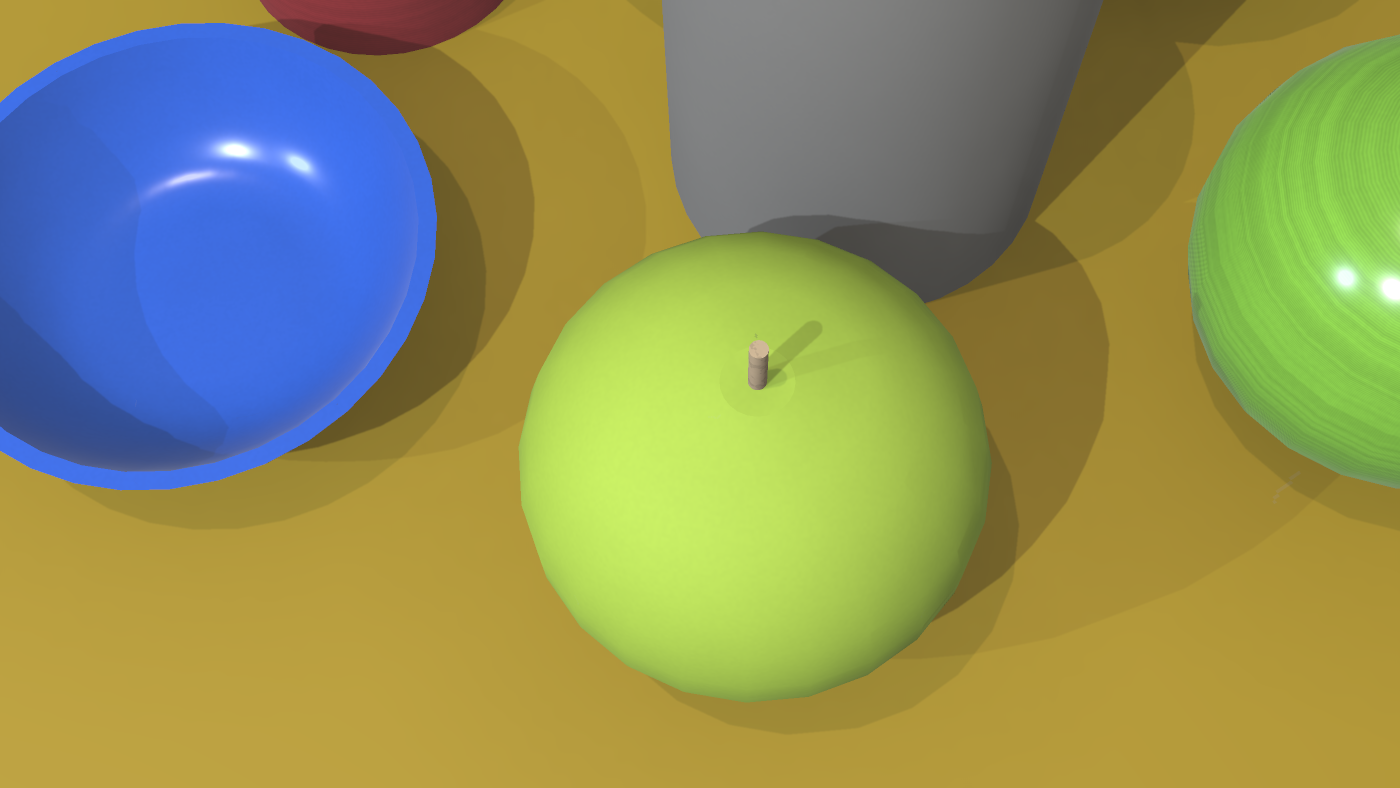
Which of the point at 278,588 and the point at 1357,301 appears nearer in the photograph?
the point at 1357,301

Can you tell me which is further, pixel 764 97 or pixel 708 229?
pixel 708 229

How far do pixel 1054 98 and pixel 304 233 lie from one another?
0.131 metres

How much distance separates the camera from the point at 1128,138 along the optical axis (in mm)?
300

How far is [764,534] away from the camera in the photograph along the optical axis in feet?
0.693

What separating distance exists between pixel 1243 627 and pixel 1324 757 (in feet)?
0.075

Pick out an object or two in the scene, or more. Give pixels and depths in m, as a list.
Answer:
- bowl (200, 253): 0.289 m

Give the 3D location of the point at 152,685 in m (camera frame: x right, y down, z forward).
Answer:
(-0.087, 0.047, 0.264)

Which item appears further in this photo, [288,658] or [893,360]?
[288,658]

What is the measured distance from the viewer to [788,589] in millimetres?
213

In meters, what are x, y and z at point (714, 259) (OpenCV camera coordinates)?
(0.002, -0.018, 0.228)

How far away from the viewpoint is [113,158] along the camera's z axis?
0.291 metres

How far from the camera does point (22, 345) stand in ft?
0.909

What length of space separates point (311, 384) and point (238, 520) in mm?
26

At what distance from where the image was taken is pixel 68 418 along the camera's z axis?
271mm

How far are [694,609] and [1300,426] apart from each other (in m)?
0.097

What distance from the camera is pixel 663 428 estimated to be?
0.702 feet

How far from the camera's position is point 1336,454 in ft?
0.806
